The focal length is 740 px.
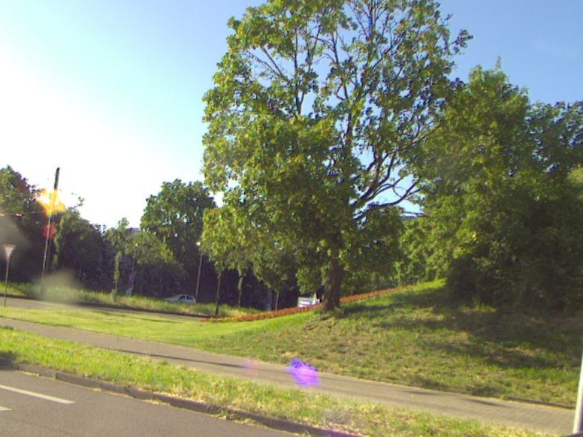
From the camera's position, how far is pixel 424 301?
2420 cm

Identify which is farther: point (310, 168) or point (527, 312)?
point (310, 168)

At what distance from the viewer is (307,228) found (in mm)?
22374

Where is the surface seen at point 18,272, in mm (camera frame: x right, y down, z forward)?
(-28557, 5289, 74253)

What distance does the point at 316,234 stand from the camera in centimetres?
2318

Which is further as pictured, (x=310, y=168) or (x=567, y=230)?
(x=310, y=168)

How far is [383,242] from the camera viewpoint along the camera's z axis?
21.5 metres

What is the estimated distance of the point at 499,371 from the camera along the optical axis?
18088mm

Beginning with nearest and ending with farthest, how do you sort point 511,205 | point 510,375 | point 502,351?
1. point 510,375
2. point 502,351
3. point 511,205

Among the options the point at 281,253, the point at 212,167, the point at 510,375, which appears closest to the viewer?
the point at 510,375

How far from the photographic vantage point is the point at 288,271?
1656 inches

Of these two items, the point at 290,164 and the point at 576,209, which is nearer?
the point at 290,164

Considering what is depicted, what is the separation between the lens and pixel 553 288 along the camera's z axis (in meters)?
21.4

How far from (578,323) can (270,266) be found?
23.0m

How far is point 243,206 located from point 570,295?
8765 mm

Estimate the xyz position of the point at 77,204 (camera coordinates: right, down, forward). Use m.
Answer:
(-17.99, -1.28, 60.97)

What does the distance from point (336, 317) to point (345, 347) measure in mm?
3324

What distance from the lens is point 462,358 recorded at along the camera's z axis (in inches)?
753

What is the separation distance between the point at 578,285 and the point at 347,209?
620 centimetres

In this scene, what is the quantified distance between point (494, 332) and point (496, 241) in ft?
10.5

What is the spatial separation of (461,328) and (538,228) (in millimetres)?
3617

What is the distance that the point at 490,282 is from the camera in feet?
73.8

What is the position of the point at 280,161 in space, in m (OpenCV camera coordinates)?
(-0.34, -1.42, 20.19)
